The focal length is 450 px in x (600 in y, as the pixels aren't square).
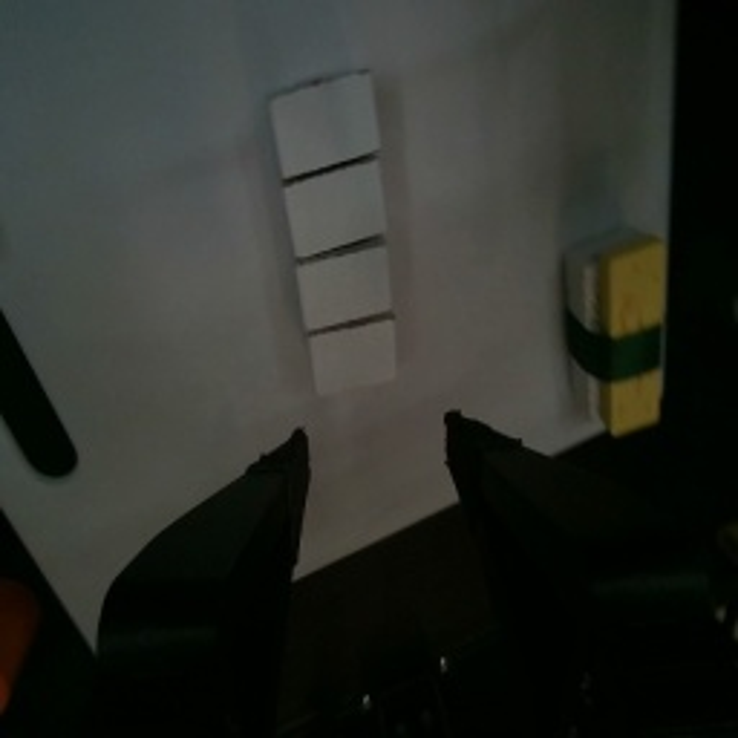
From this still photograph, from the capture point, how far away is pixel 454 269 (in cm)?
21.4

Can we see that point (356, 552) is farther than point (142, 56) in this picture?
Yes

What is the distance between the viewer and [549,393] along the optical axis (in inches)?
9.68

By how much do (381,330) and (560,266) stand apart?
0.304ft

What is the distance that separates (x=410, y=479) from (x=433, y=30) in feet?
0.544

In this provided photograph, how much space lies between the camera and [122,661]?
6.9cm

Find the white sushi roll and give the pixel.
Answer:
(332, 232)

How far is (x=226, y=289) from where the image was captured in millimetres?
203

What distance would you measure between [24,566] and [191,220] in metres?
0.173

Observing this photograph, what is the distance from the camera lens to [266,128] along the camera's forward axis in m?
0.182

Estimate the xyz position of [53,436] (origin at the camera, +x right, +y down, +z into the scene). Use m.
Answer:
(-0.153, 0.023, 0.215)

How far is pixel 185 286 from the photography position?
200 millimetres

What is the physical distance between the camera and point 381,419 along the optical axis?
0.238 metres

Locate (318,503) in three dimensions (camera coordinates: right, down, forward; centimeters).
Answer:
(-2.9, 5.4, 25.0)

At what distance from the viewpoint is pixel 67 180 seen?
178 mm

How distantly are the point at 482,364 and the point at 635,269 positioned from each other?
0.076 metres

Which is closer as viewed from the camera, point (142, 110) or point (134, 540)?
point (142, 110)

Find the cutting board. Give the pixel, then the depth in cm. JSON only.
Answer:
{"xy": [174, 289], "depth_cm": 19.9}
